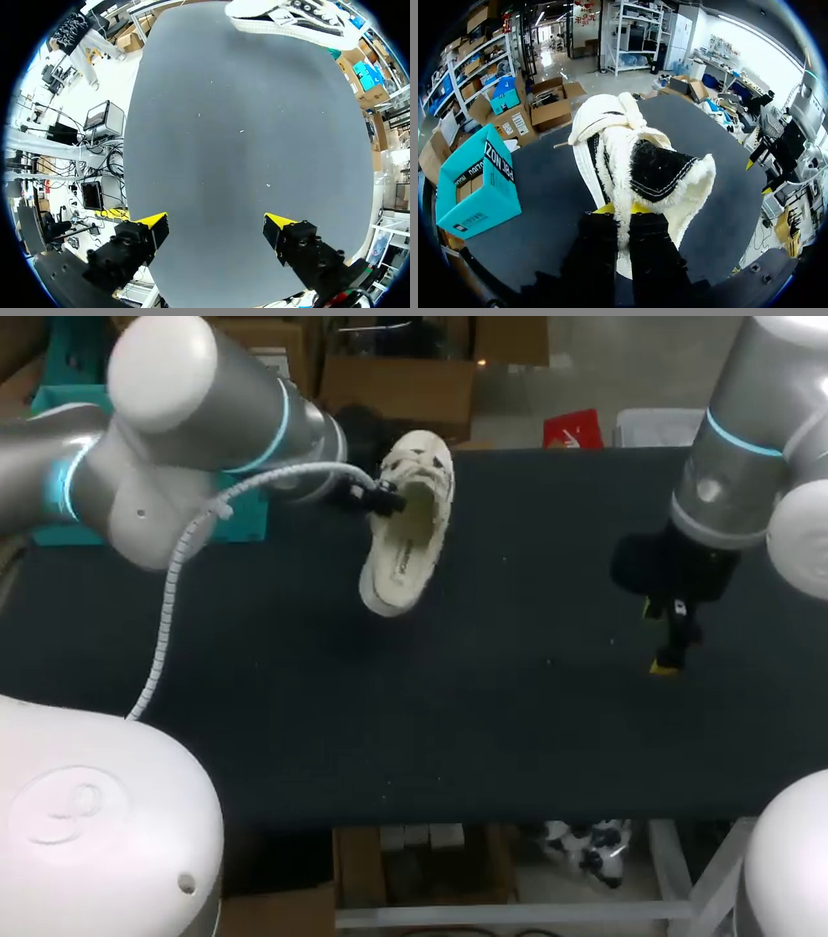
Operator: What's the extra depth of the surface at column 652, row 76 beyond the surface at column 648, row 229?
Robot: 276 cm
Operator: What's the extra depth of the surface at column 544, row 79 beyond the surface at column 552, row 203?
Robot: 214 cm
Operator: What's the extra depth of the surface at column 705, row 79 beyond the surface at column 601, row 53?
Robot: 42 cm
Operator: How far into the scene is the surface at column 674, row 77, counting from the camera?
Robot: 122 cm
